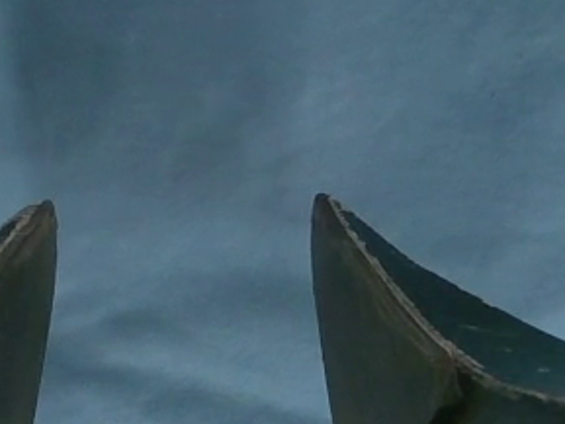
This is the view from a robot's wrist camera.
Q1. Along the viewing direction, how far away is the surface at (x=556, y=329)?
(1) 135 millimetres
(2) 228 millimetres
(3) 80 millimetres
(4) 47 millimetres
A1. (2) 228 millimetres

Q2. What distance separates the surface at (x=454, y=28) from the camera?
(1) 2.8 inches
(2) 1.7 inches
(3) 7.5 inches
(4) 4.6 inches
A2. (3) 7.5 inches

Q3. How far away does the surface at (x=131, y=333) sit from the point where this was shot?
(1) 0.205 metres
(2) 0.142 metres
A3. (1) 0.205 metres

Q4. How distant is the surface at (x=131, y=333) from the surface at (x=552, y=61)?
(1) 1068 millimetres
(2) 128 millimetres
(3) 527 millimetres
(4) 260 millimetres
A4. (2) 128 millimetres

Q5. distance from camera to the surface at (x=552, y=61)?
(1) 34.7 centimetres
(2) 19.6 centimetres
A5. (2) 19.6 centimetres

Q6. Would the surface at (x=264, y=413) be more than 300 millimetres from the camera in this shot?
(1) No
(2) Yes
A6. (1) No

